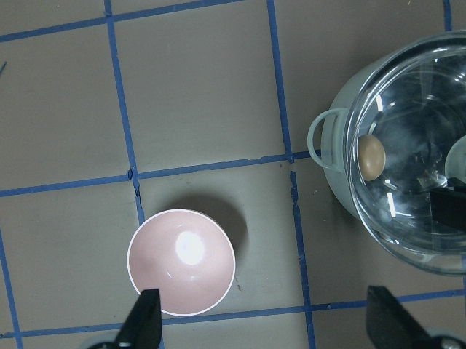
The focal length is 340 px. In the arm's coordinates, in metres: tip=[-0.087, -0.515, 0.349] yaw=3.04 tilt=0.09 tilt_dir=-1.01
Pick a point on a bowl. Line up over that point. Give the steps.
Bowl: pixel (180, 252)
Spot straight below the gripper: (258, 203)
Offset right in the image ≈ -0.121 m
Offset up in the image ≈ -0.074 m
Image right, in the arm's axes = (cos(yaw), sin(yaw)) = (cos(3.04), sin(3.04)) = (-0.995, 0.101)
Image up, in the arm's axes = (-sin(yaw), cos(yaw)) = (-0.101, -0.995)
Move = offset right × image right + offset up × image up = -0.121 × (-0.995, 0.101) + (-0.074) × (-0.101, -0.995) = (0.128, 0.061) m
Goal = tip + move = (-0.087, -0.515) + (0.128, 0.061) = (0.041, -0.454) m
Distance to move = √(0.128² + 0.061²) = 0.142 m
Lined up already (within 0.02 m)? 0.142 ≥ 0.02, so no
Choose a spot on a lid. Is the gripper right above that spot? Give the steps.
Lid: pixel (408, 107)
Spot straight below the gripper: (258, 203)
Offset right in the image ≈ 0.204 m
Offset up in the image ≈ 0.133 m
Image right, in the arm's axes = (cos(yaw), sin(yaw)) = (cos(3.04), sin(3.04)) = (-0.995, 0.101)
Image up, in the arm's axes = (-sin(yaw), cos(yaw)) = (-0.101, -0.995)
Move = offset right × image right + offset up × image up = 0.204 × (-0.995, 0.101) + 0.133 × (-0.101, -0.995) = (-0.216, -0.112) m
Goal = tip + move = (-0.087, -0.515) + (-0.216, -0.112) = (-0.303, -0.627) m
Distance to move = √((-0.216)² + (-0.112)²) = 0.243 m
Lined up (within 0.02 m)? 0.243 ≥ 0.02, so no
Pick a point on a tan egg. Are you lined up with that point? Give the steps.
Tan egg: pixel (371, 152)
Spot straight below the gripper: (258, 203)
Offset right in the image ≈ 0.142 m
Offset up in the image ≈ 0.073 m
Image right, in the arm's axes = (cos(yaw), sin(yaw)) = (cos(3.04), sin(3.04)) = (-0.995, 0.101)
Image up, in the arm's axes = (-sin(yaw), cos(yaw)) = (-0.101, -0.995)
Move = offset right × image right + offset up × image up = 0.142 × (-0.995, 0.101) + 0.073 × (-0.101, -0.995) = (-0.149, -0.058) m
Goal = tip + move = (-0.087, -0.515) + (-0.149, -0.058) = (-0.236, -0.573) m
Distance to move = √((-0.149)² + (-0.058)²) = 0.160 m
Lined up (within 0.02 m)? 0.160 ≥ 0.02, so no
